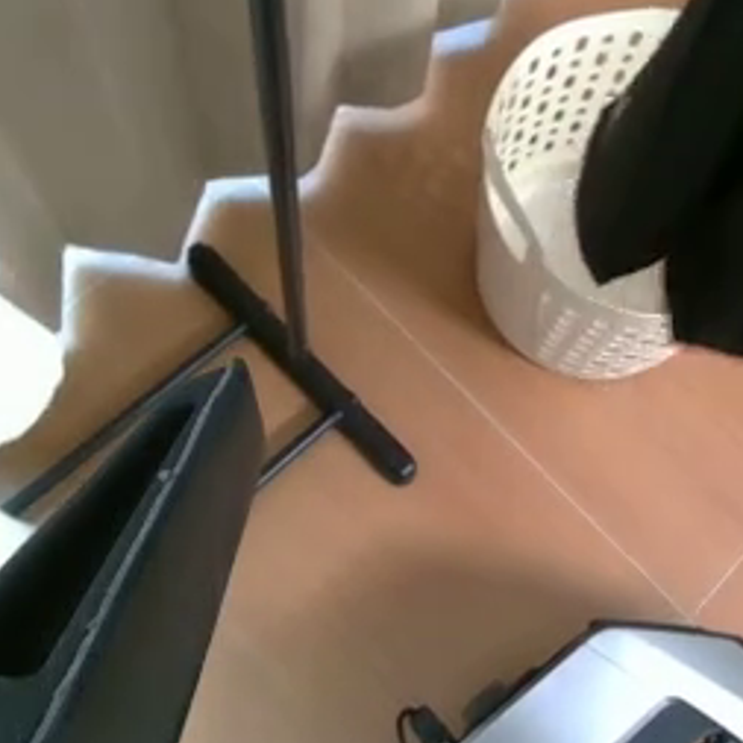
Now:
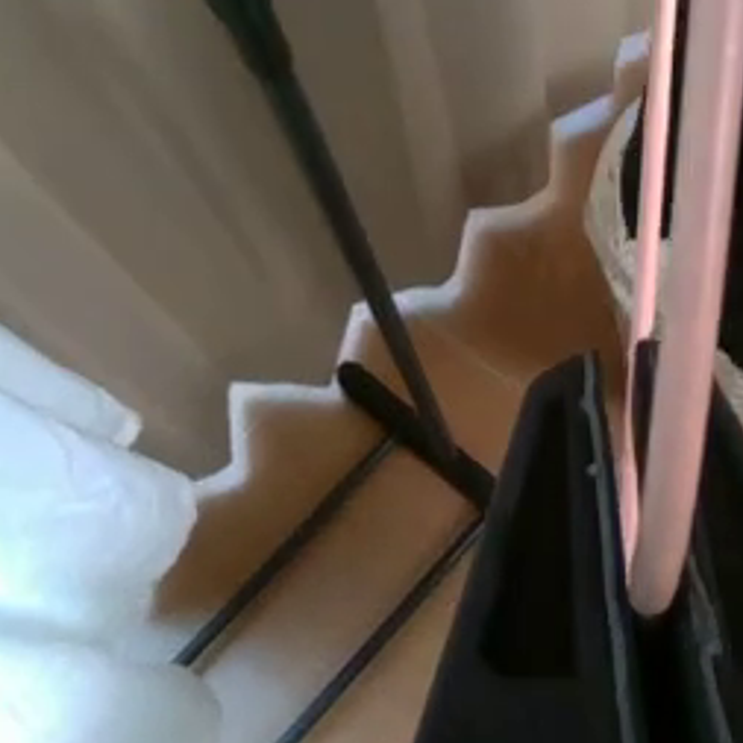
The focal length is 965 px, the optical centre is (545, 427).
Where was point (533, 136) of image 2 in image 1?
[418, 44]
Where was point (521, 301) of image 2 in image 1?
[383, 207]
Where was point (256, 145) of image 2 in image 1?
[159, 0]
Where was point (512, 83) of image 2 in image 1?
out of view
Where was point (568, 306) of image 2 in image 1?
[429, 220]
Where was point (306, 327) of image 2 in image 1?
[165, 198]
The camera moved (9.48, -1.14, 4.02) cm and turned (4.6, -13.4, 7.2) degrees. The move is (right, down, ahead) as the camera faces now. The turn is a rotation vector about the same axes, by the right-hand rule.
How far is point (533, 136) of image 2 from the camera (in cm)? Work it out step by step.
In image 1: (418, 44)
Lens distortion: small
With the camera's turn undone = (418, 44) rotated by (-4.6, 13.4, -7.2) degrees = (604, 138)
Shift in x = 604 - 533 = 71 px
Pixels from centre = 604 - 545 = 59 px
Depth = (focal length × move right - pixels from centre × move ahead) / shift = (965 × 9.48 - 59 × 4.02) / 71 = (9148.2 - 237.18) / 71 = 8911.02 / 71 = 125.5 cm
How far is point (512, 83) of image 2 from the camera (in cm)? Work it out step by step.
In image 1: out of view, so can't triangulate
Depth ≈ 113.9 cm
